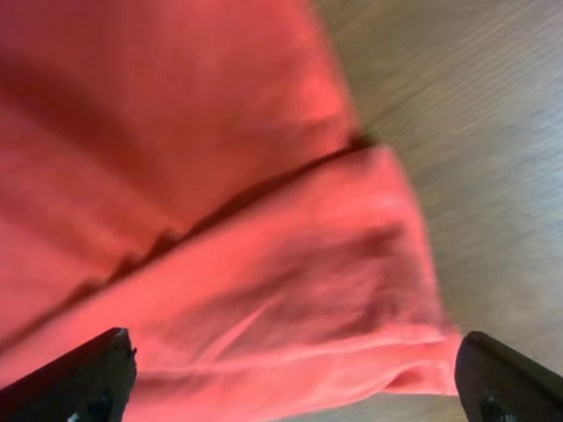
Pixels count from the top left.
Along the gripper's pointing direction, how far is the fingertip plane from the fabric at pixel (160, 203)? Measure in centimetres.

10.1

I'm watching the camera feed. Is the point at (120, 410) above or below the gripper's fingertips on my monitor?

below

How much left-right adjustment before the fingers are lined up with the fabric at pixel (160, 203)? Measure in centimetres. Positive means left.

+6.8

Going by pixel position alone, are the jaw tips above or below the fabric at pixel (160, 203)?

below

